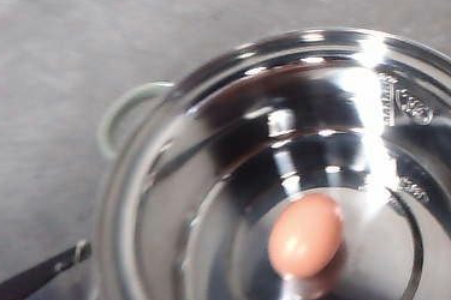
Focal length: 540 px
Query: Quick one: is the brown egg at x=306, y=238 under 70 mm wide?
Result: Yes.
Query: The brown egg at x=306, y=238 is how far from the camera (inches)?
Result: The camera is 13.1 in from the brown egg at x=306, y=238.
